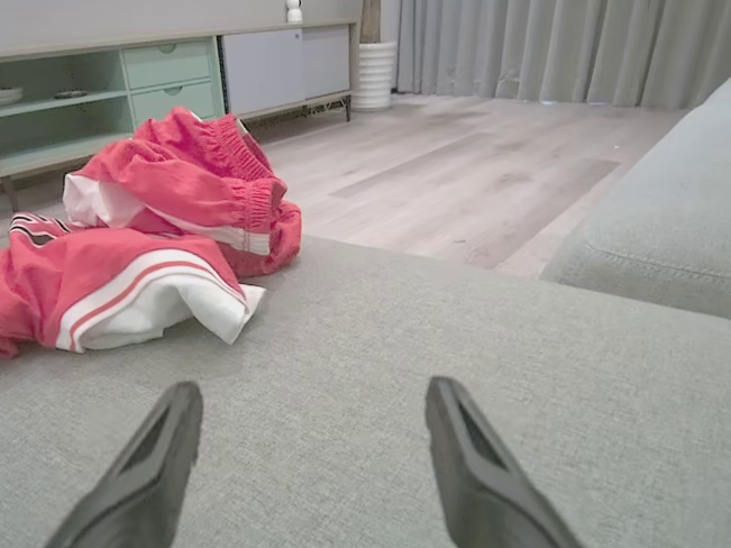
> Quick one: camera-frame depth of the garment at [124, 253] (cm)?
It's about 31.0 cm away.
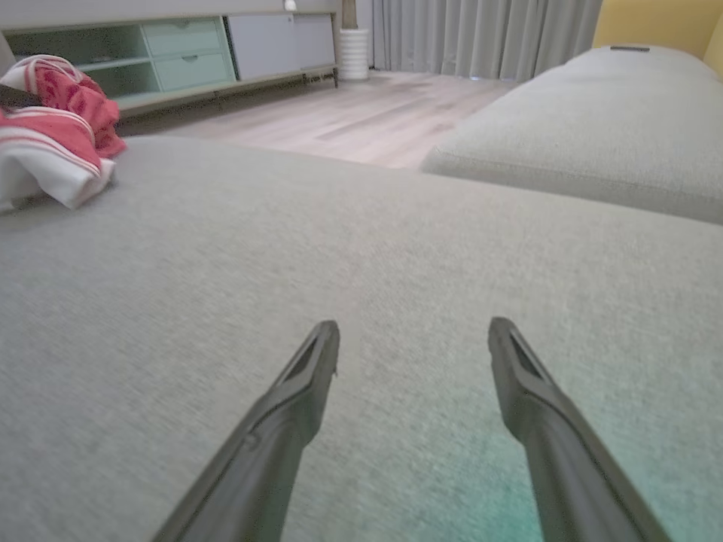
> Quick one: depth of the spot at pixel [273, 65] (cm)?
It's about 254.7 cm away.
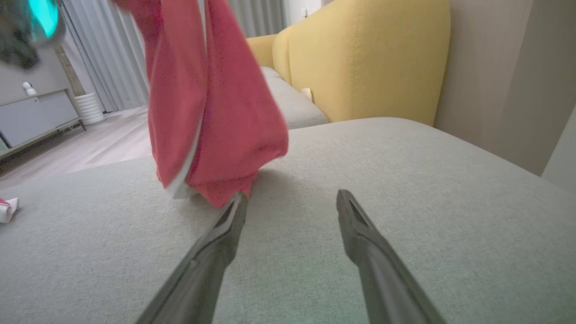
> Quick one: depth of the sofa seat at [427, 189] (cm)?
It's about 27.4 cm away.
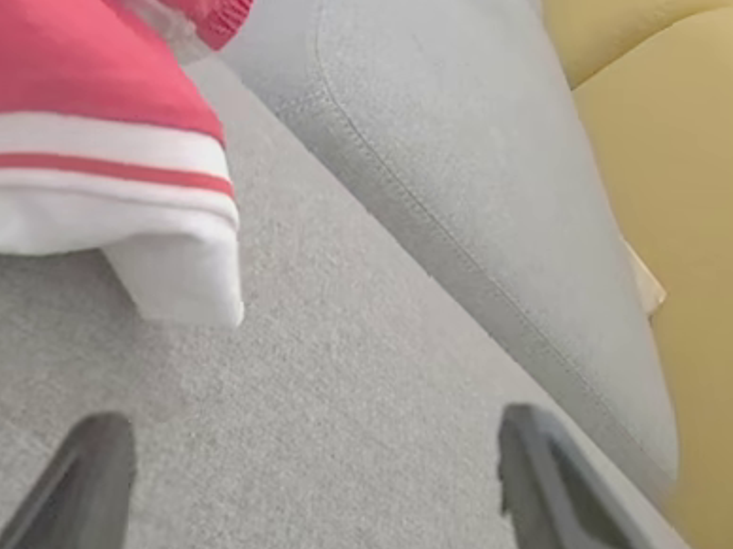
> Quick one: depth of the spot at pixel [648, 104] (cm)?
It's about 155.8 cm away.
